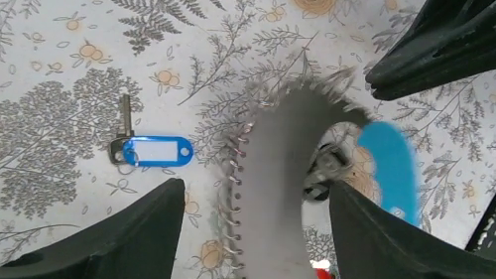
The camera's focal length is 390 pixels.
> Which side should I shove the blue tag at pixel (161, 152) from, right or left, so it slides out of the frame across the more distant side edge?
left
> If a grasp were aimed at the exact centre of this view, on which side of the metal key at pixel (115, 150) would the gripper close, right or left?
right
> Suppose the lens faces south horizontally: is the metal key at pixel (115, 150) more to the west or east of the image centre?
east
> If the arm jogs its gripper a bit to the right in the camera image, does that move it away from or toward the blue tag at pixel (161, 152)?
away from
